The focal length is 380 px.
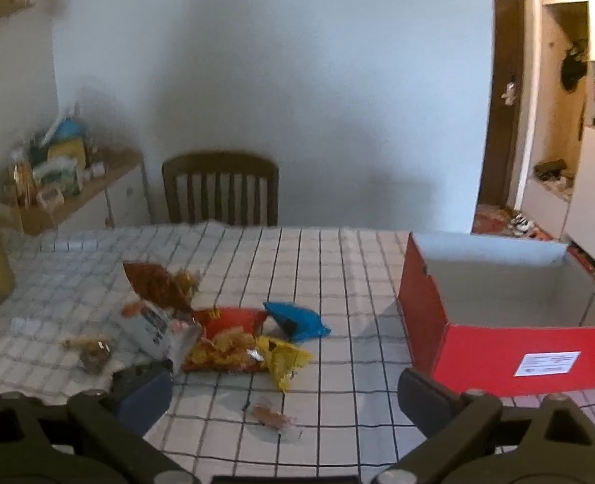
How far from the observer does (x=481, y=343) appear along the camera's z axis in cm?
33.1

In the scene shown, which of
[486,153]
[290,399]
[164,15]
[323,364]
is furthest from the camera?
[486,153]

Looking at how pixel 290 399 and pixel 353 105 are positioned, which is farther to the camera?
pixel 353 105

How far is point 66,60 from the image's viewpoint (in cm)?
115.8

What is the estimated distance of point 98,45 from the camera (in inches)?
45.08

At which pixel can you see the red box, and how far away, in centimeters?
(514, 344), 32.7 centimeters

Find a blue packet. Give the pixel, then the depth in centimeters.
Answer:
[295,321], 43.2 centimeters

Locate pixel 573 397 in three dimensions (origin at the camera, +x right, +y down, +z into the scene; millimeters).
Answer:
(346, 179, 348)

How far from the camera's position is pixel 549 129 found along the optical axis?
2539 mm

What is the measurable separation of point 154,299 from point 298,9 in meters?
1.097

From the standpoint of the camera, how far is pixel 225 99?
4.142ft

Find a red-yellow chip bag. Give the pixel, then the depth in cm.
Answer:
(229, 339), 40.4 cm

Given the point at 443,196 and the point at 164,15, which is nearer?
the point at 164,15

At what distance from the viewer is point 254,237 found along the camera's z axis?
2.423 ft

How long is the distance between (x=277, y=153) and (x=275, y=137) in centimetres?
6.1

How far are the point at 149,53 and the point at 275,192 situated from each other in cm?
70.2

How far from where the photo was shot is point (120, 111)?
126.5cm

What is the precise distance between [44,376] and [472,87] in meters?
1.471

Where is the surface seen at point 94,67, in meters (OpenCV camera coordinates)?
(-0.757, -0.687, 1.183)

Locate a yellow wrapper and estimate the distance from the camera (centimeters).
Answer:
(288, 359), 38.7 centimeters

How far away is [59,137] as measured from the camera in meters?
1.111
